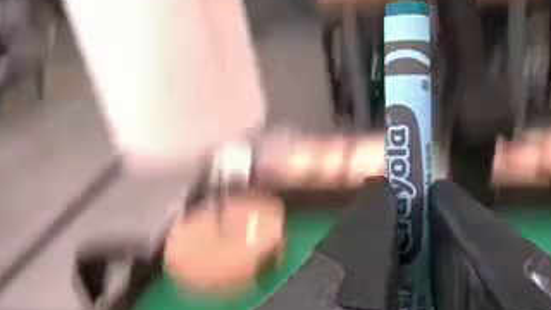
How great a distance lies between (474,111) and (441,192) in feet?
1.69

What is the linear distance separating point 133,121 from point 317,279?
1.588 feet

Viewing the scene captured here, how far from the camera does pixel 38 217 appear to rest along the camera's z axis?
251.3 cm

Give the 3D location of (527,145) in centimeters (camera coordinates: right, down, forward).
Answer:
(36.3, -1.3, 76.2)

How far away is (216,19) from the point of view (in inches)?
19.38

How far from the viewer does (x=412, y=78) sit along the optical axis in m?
0.10

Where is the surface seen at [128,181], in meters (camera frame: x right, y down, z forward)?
(-0.647, 0.113, 2.652)

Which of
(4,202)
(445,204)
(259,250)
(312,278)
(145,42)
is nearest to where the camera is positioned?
(312,278)

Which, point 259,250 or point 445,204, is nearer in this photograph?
point 445,204

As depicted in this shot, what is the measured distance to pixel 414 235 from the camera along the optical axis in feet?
0.30

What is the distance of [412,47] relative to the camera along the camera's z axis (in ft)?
0.31

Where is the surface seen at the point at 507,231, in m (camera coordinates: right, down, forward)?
(0.034, 0.011, 0.078)

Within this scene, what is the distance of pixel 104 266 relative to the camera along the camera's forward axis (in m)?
0.69

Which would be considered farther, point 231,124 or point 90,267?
point 90,267

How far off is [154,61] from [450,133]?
0.32 m

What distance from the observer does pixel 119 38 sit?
1.594ft

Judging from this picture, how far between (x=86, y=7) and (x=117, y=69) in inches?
2.24

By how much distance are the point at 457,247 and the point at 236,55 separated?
1.509 feet

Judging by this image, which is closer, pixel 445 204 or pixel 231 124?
pixel 445 204

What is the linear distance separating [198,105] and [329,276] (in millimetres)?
458

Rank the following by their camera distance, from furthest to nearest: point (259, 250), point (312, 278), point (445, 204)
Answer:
point (259, 250) > point (445, 204) > point (312, 278)

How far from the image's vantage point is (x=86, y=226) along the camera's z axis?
2.39 m

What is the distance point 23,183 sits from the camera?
2.82 meters
